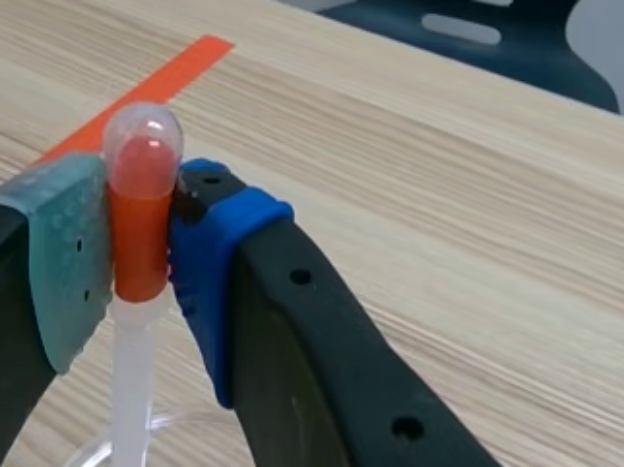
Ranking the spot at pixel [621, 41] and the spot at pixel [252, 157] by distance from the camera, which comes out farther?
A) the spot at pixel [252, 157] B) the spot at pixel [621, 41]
B

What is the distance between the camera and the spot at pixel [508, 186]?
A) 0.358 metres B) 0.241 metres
A

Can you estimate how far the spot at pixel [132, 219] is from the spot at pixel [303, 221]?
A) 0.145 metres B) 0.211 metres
B

